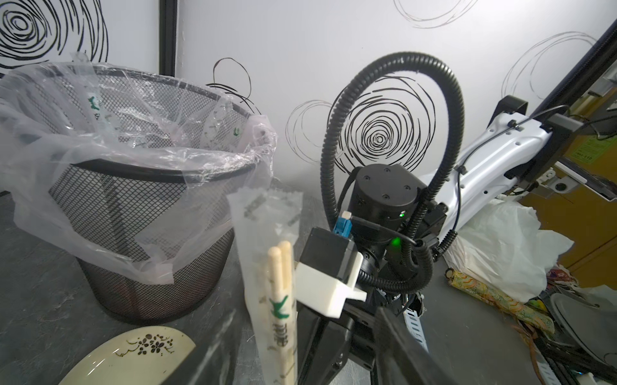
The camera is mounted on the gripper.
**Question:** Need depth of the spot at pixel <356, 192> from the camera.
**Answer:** 0.209 m

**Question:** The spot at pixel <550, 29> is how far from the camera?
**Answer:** 0.498 m

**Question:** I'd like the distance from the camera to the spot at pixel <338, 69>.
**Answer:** 0.597 m

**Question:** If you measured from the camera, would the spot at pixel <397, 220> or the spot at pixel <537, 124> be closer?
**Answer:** the spot at pixel <397, 220>

